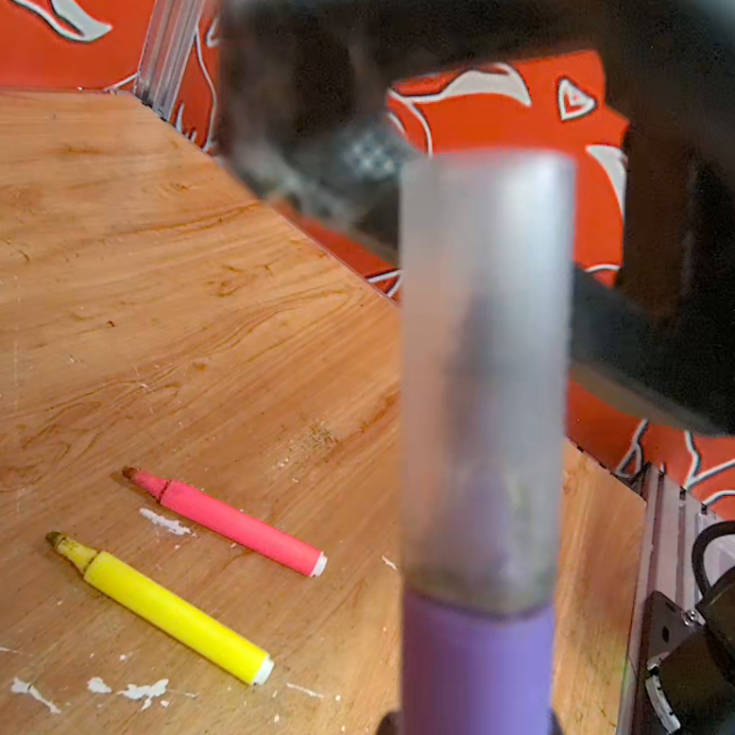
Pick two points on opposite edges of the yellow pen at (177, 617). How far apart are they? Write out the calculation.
Actual span ≈ 12.4 cm
Opposite edges: (47, 535), (269, 675)
Apparent span = √((269 − 47)² + (675 − 535)²) = 262 px
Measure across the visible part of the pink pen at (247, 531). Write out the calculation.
Actual span ≈ 12.3 cm
Opposite edges: (125, 470), (323, 569)
Apparent span = √((323 − 125)² + (569 − 470)²) = 221 px
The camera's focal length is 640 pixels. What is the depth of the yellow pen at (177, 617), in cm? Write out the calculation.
Distance = focal length × actual span ÷ apparent span = 640 × 12.4 ÷ 262 = 30.3 cm
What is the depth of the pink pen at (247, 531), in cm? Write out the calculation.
Distance = focal length × actual span ÷ apparent span = 640 × 12.3 ÷ 221 = 35.6 cm
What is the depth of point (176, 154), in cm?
67.1
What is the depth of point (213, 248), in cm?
57.8
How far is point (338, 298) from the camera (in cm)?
63.2
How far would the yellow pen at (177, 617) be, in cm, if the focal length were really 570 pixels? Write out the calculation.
Distance = focal length × actual span ÷ apparent span = 570 × 12.4 ÷ 262 = 27.0 cm
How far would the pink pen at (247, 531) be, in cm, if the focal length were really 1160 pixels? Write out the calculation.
Distance = focal length × actual span ÷ apparent span = 1160 × 12.3 ÷ 221 = 64.6 cm
